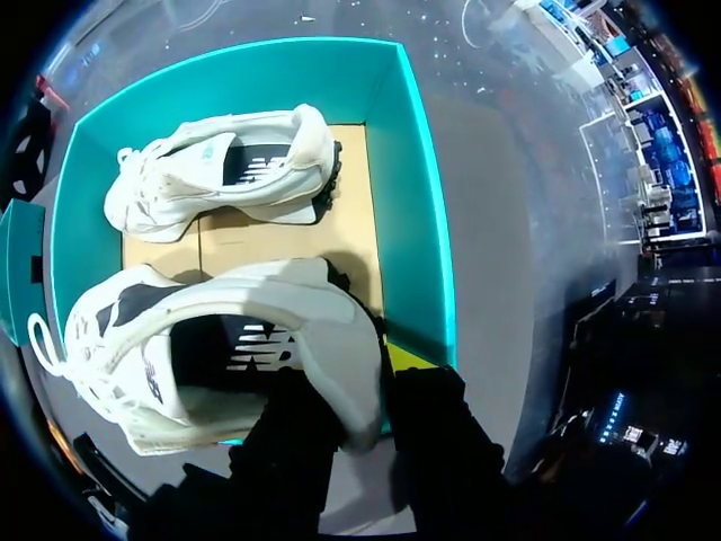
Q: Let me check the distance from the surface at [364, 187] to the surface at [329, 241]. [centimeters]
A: 7.6
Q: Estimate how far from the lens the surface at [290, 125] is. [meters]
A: 0.169
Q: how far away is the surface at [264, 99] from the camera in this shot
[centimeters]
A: 18.8
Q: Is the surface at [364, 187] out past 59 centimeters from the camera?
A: nope
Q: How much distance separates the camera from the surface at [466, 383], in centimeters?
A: 30.3
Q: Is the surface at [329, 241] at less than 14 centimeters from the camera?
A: nope
